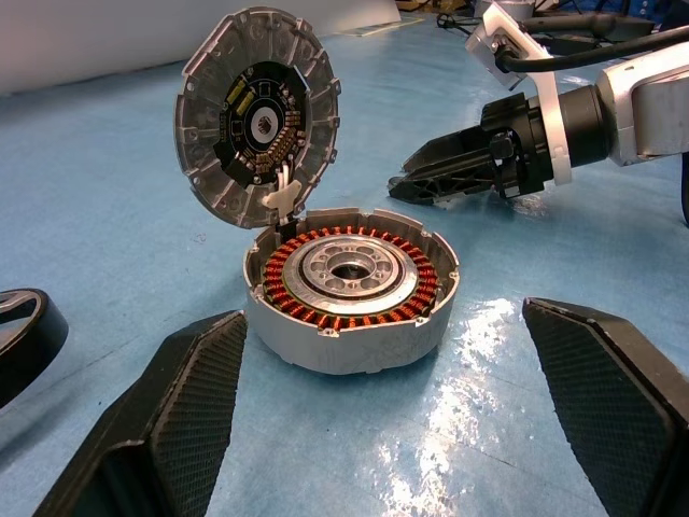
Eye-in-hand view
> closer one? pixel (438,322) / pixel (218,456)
Pixel (218,456)
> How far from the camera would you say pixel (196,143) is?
About 156 millimeters
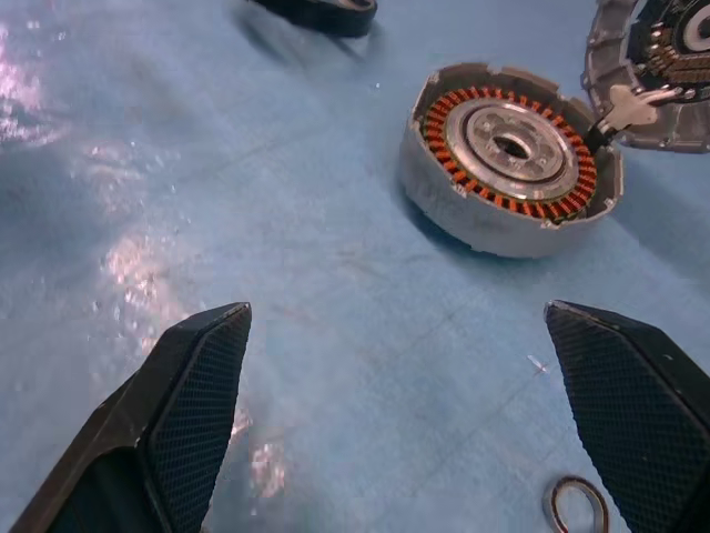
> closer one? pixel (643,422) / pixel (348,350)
Pixel (643,422)
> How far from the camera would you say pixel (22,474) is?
About 120 millimeters
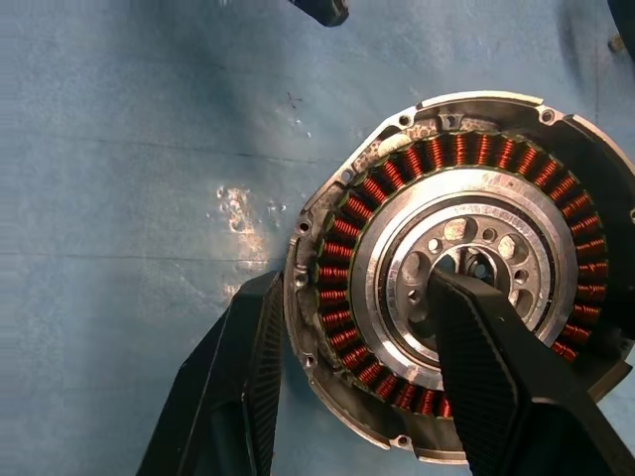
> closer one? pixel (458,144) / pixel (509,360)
Pixel (509,360)
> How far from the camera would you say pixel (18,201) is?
About 117 millimeters
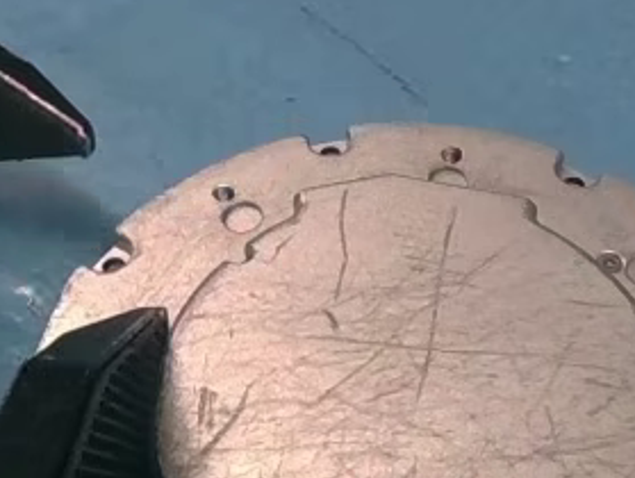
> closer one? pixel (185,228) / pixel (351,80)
Pixel (185,228)
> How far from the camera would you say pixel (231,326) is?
About 104 millimeters
